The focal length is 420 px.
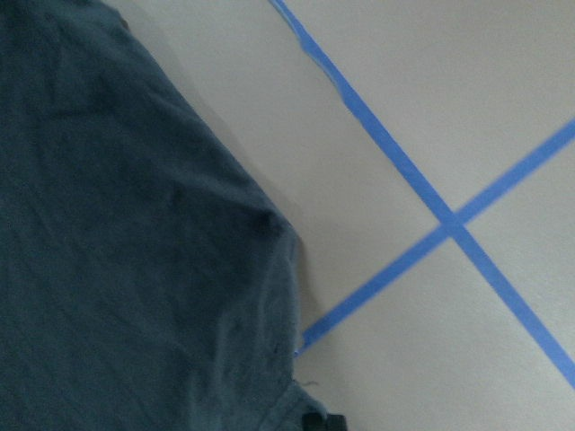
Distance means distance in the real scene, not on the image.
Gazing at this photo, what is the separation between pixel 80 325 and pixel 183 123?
137mm

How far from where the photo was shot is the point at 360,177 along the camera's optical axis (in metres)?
0.259

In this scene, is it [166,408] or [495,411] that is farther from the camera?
[495,411]

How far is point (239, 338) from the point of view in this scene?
22.3 centimetres

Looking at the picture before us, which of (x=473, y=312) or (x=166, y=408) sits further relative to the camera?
(x=473, y=312)

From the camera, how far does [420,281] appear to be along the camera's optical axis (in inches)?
10.24

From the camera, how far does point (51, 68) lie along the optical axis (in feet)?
0.837

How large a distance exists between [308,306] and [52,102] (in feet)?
0.670

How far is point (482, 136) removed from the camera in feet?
0.829

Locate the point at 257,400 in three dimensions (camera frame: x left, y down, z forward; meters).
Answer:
(0.015, 0.087, 0.193)

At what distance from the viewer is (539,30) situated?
0.810 ft

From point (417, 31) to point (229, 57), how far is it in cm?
11.6

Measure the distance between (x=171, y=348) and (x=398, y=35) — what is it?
230mm

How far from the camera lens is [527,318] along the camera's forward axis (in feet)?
0.842

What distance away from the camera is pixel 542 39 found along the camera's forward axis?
0.811 ft

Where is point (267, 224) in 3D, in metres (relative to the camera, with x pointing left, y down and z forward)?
(0.012, 0.006, 0.240)

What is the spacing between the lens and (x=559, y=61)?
24.7 centimetres

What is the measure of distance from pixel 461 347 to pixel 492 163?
115 millimetres

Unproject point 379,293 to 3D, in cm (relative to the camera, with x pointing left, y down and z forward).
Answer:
(-5.7, 5.0, 26.2)

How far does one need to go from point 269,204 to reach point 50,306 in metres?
0.148
